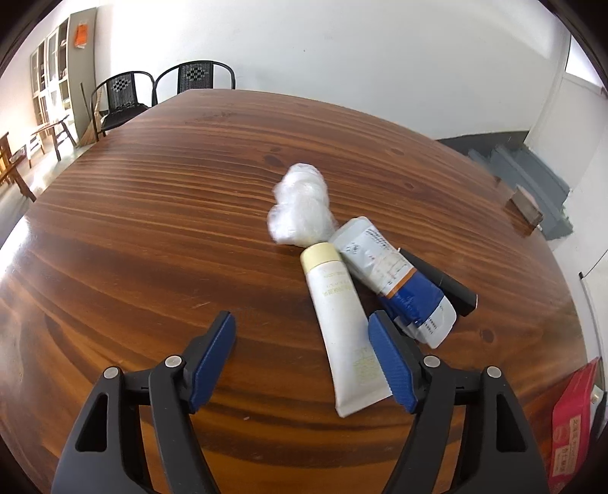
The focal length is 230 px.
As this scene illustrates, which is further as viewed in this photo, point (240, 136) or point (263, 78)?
point (263, 78)

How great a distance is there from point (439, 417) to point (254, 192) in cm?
20.6

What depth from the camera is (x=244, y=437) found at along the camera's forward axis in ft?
0.288

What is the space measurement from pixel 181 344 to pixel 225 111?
377 mm

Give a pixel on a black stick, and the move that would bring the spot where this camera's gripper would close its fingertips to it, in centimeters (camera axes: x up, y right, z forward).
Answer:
(445,283), offset (1.3, 10.7, 1.7)

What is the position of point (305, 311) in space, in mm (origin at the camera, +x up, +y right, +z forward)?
(-35, 3, 140)

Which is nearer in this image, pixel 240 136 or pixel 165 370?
pixel 165 370

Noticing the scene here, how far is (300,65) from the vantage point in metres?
1.237

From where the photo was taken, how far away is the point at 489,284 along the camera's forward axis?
7.36 inches

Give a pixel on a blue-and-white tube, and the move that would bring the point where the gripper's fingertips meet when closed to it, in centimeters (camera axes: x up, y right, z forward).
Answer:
[391,281], offset (1.9, 5.4, -0.1)

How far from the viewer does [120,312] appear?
11.3 centimetres

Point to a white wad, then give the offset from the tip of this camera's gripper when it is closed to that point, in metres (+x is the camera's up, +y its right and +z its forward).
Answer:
(300, 209), offset (0.064, 0.001, 0.021)

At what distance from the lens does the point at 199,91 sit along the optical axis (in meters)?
0.425

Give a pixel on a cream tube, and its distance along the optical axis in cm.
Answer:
[342, 323], 11.8 cm

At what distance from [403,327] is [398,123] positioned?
1752 millimetres

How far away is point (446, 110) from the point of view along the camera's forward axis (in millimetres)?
1207

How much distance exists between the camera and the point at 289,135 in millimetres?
296

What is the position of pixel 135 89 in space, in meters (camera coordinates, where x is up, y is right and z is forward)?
(1.371, -1.363, 1.194)

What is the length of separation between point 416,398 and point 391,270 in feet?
0.276

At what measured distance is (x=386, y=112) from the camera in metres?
1.375

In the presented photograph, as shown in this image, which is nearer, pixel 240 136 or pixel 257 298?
pixel 257 298
